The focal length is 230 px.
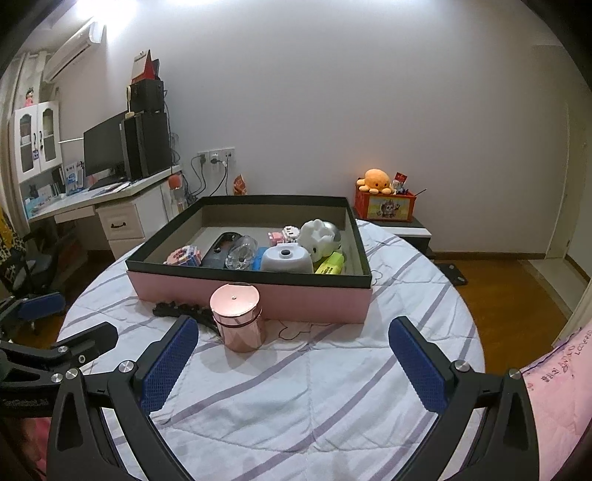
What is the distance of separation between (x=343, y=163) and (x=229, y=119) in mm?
730

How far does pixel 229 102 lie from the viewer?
1.08 m

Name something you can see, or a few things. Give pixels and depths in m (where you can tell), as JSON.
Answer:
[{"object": "black hair clip", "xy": [181, 311]}, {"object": "rose-gold canister", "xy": [239, 316], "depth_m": 0.172}, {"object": "orange plush", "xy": [376, 180], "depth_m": 1.105}]

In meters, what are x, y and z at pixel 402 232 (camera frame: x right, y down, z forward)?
(0.567, -0.105, 1.075)

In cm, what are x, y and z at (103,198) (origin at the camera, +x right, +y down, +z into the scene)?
(-93.4, -27.4, 81.9)

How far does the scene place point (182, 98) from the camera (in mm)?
1040

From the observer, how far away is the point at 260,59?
0.93 meters

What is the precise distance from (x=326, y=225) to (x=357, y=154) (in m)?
1.12

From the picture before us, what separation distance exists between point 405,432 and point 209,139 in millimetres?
1476

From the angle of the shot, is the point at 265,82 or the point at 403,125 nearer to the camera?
the point at 265,82

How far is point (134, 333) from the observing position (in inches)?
7.78

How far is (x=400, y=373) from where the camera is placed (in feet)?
0.53

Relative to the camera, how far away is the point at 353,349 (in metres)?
0.19

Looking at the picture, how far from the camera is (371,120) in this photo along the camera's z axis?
3.634 feet

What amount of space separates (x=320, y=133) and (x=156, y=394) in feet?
4.43

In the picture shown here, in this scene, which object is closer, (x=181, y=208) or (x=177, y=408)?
(x=177, y=408)

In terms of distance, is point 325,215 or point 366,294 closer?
point 366,294

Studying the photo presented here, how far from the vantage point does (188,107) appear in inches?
42.33
